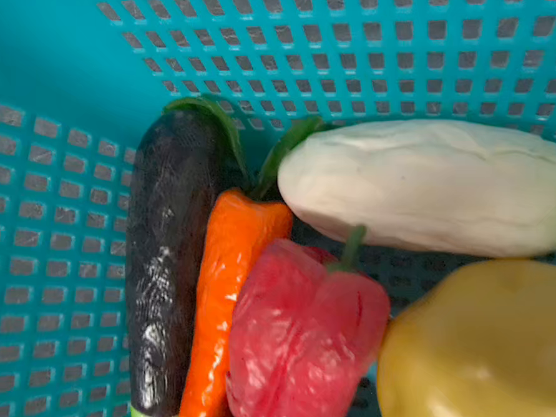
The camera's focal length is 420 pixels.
larger camera distance pixel (155, 17) or pixel (143, 363):
Pixel (143, 363)
pixel (276, 87) camera range:
18.5 cm
pixel (472, 154) camera depth:
15.0 cm
viewer distance to pixel (438, 216):
15.4 cm
pixel (63, 131) observed depth:
19.3 cm
distance from camera to pixel (239, 220):
19.0 cm
3D dist pixel (276, 87) to pixel (155, 17):
5.2 cm
